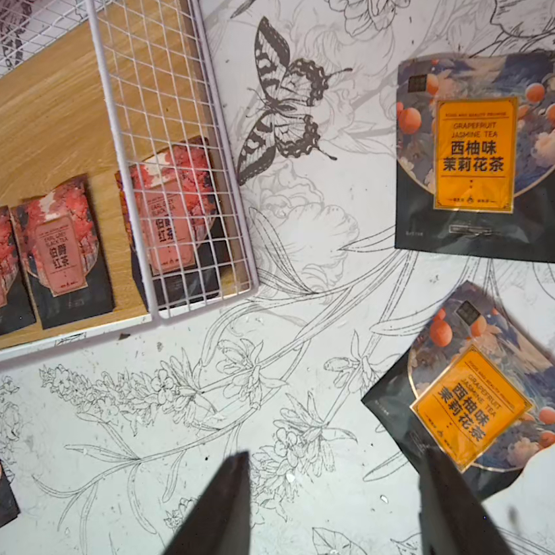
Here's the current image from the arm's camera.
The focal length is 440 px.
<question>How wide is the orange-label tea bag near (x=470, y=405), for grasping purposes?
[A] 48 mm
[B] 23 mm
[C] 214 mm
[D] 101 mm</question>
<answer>A</answer>
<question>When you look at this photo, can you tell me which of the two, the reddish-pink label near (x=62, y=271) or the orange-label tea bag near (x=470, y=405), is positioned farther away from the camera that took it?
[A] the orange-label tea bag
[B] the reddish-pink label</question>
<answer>B</answer>
